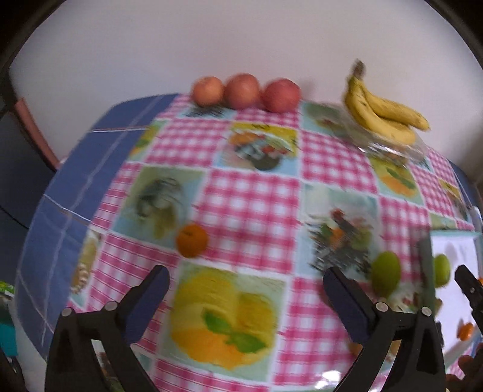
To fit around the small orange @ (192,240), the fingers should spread 35 millimeters.
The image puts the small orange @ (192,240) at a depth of 176 millimeters.
